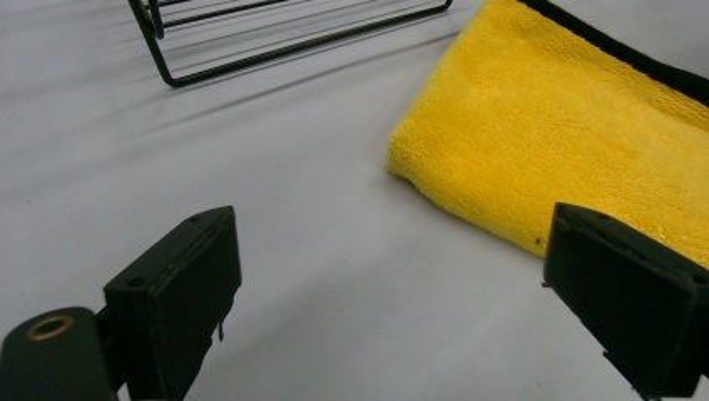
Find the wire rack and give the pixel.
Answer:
(275, 42)

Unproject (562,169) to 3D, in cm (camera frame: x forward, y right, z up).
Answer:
(16.9, 9.8, 1.4)

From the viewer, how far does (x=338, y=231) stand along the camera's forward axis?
0.146m

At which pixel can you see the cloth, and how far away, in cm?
(569, 134), 18.1 cm

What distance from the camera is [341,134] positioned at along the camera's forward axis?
17.7 centimetres

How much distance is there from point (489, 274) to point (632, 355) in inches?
2.86

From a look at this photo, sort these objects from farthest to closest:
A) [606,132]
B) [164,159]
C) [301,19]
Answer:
1. [301,19]
2. [606,132]
3. [164,159]

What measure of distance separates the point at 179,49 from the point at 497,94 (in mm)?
177

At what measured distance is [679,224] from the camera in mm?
158

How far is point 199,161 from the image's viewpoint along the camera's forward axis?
0.159 metres

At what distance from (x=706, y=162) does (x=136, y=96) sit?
285 millimetres

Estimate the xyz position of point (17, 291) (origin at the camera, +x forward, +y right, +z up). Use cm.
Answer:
(12.0, -11.2, -3.1)

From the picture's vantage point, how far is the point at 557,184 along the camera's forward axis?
0.163 meters

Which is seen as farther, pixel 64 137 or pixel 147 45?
pixel 147 45

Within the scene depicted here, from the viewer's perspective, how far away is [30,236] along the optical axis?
0.432 ft

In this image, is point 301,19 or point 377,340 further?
point 301,19

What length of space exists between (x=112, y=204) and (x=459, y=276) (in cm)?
13.9

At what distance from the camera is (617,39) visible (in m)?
0.258

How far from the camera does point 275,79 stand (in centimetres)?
19.6
